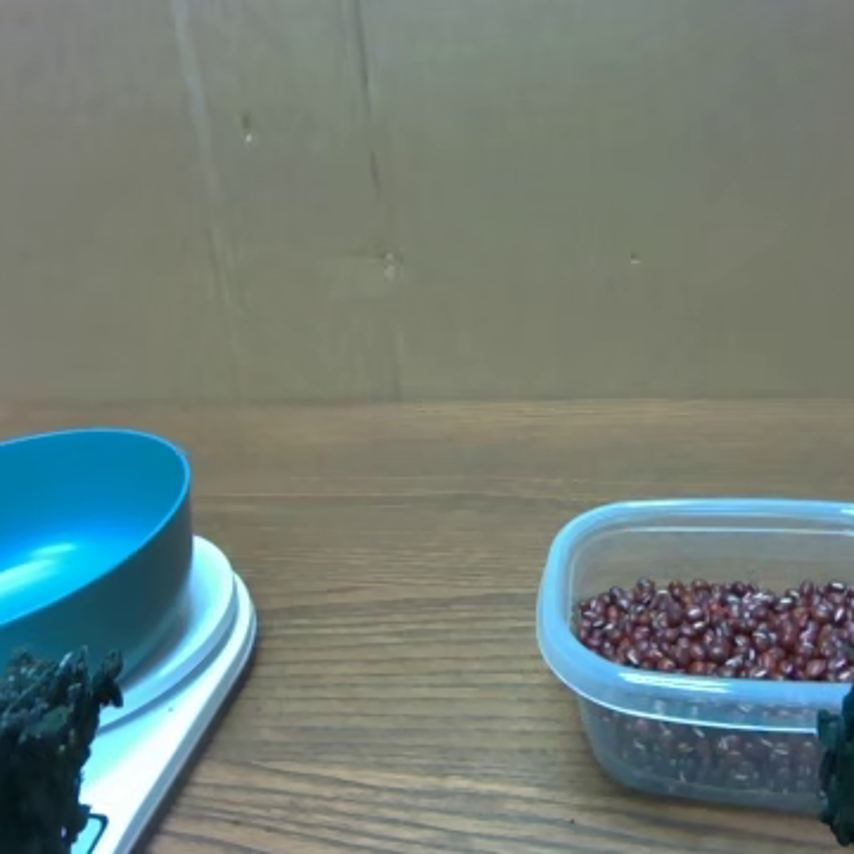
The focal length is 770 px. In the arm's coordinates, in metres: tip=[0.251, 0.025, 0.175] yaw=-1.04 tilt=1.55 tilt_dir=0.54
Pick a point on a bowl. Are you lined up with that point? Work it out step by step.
Bowl: at (13, 549)
Spot straight below the gripper: below the picture
Offset right in the picture ≈ -0.243 m
Offset up in the picture ≈ 0.245 m
Picture right, in the arm's axes = (cos(yaw), sin(yaw)) = (cos(-1.04), sin(-1.04)) = (0.506, -0.862)
Picture up, in the arm's axes = (-sin(yaw), cos(yaw)) = (0.862, 0.506)
Move = offset right × picture right + offset up × picture up = -0.243 × (0.506, -0.862) + 0.245 × (0.862, 0.506) = (0.088, 0.333) m
Goal = tip + move = (0.251, 0.025) + (0.088, 0.333) = (0.339, 0.358) m
Distance to move = √(0.088² + 0.333²) = 0.344 m
Lined up (within 0.02 m)? 0.344 ≥ 0.02, so no
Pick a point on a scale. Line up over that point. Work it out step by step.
Scale: at (176, 686)
Spot straight below the gripper: below the picture
Offset right in the picture ≈ -0.140 m
Offset up in the picture ≈ 0.174 m
Picture right, in the arm's axes = (cos(yaw), sin(yaw)) = (cos(-1.04), sin(-1.04)) = (0.506, -0.862)
Picture up, in the arm's axes = (-sin(yaw), cos(yaw)) = (0.862, 0.506)
Move = offset right × picture right + offset up × picture up = -0.140 × (0.506, -0.862) + 0.174 × (0.862, 0.506) = (0.079, 0.209) m
Goal = tip + move = (0.251, 0.025) + (0.079, 0.209) = (0.330, 0.234) m
Distance to move = √(0.079² + 0.209²) = 0.223 m
Lined up before moving (within 0.02 m)? 0.223 ≥ 0.02, so no
